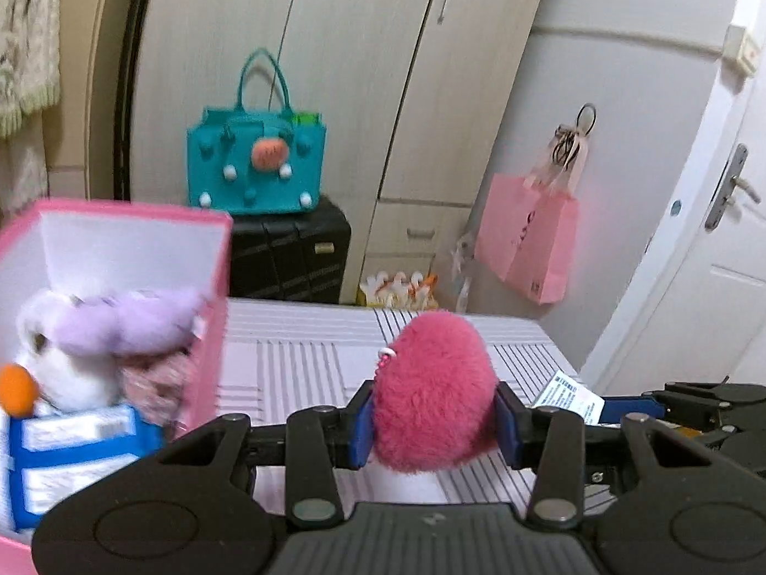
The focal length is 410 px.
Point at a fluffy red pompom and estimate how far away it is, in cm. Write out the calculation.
Position in the image: (432, 390)
Opposite edges: (372, 391), (495, 391)
Apparent size = 495 - 372 = 123 px
True size: about 4.3 cm
Distance = focal length * true size / apparent size = 410 * 4.3 / 123 = 14.3 cm
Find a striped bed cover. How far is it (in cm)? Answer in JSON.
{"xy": [295, 362], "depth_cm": 34.5}
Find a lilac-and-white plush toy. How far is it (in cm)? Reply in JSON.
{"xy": [97, 340], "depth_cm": 17.9}
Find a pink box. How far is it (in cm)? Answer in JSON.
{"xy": [207, 296], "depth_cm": 21.5}
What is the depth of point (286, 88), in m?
0.83
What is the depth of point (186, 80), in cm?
72.8
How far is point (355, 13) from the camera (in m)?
0.82
